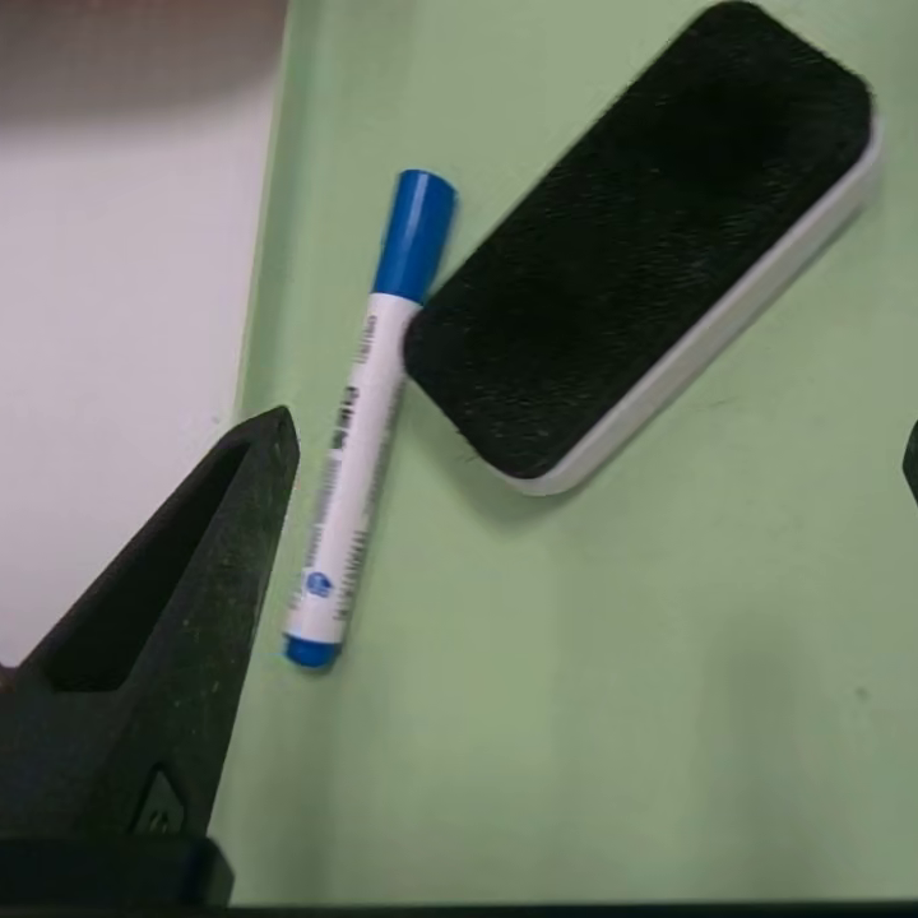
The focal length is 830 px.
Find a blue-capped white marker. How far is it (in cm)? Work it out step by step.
Position in the image: (423, 199)
Edges: (304, 666), (431, 173)
Span in the image = sqrt((431 - 304)^2 + (666 - 173)^2) = 509 px
True span: about 14.3 cm
Depth = focal length * true span / span in the image = 830 * 14.3 / 509 = 23.3 cm
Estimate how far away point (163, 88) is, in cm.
29.8
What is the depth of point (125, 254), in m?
0.29
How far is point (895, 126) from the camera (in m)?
0.21
